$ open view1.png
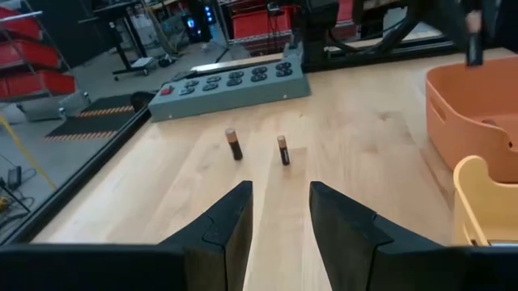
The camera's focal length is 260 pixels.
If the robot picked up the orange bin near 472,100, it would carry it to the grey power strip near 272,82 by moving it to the left in the frame.
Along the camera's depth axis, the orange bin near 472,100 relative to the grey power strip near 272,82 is closer.
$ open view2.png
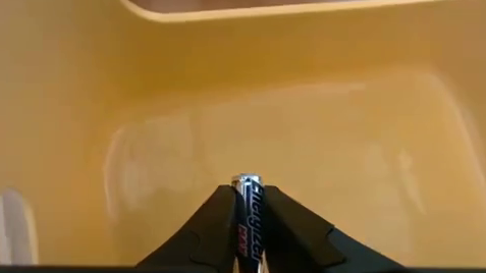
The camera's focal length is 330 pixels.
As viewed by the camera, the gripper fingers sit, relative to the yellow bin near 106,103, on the right.
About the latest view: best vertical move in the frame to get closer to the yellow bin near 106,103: up
